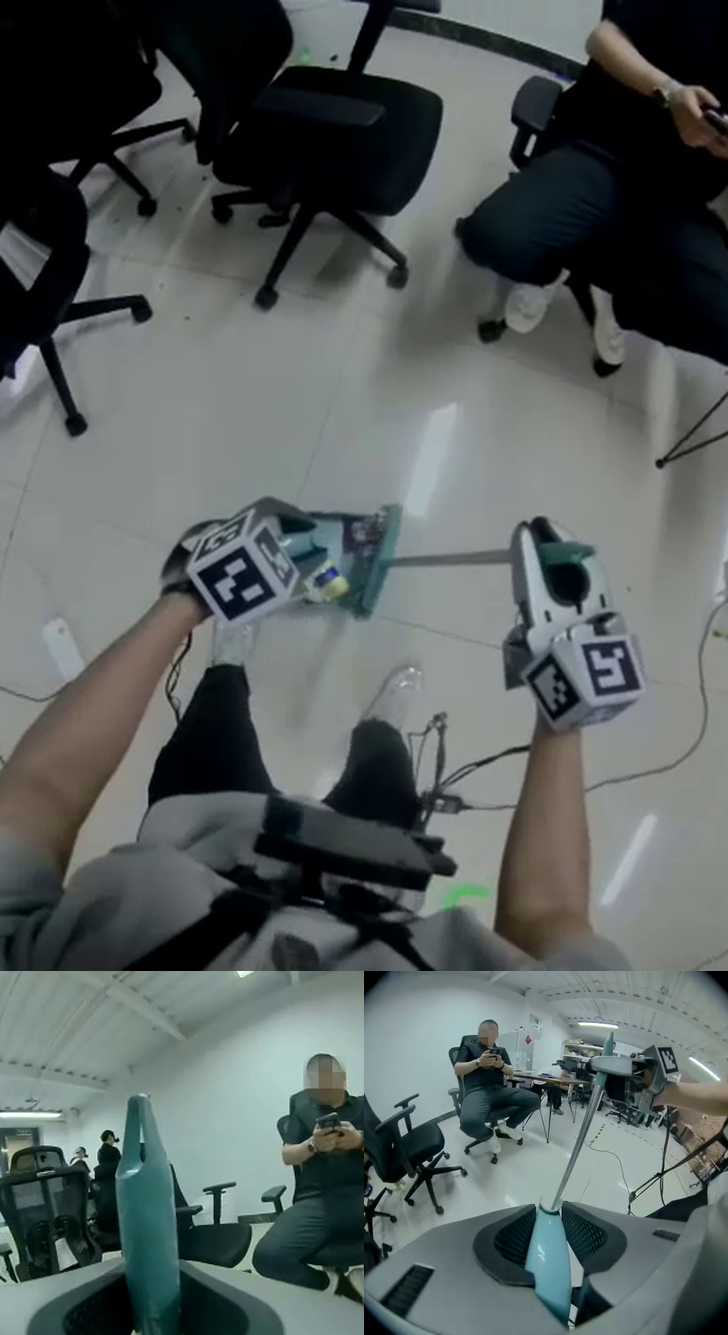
depth of the surface at x=316, y=1038 (feet): 6
the surface at x=74, y=1252 observed depth (feet): 3
which farther the surface at x=222, y=1161 vs the dark teal grip seen at x=147, y=1224: surface at x=222, y=1161
the surface at x=86, y=1276–the surface at x=292, y=1176 distance (feet): 8
farther of the surface at x=185, y=1042 and the surface at x=292, y=1176: surface at x=185, y=1042
measured depth of the surface at x=220, y=1035 (feet): 8
the dark teal grip seen at x=147, y=1224 to the surface at x=316, y=1038 dist (feet): 9
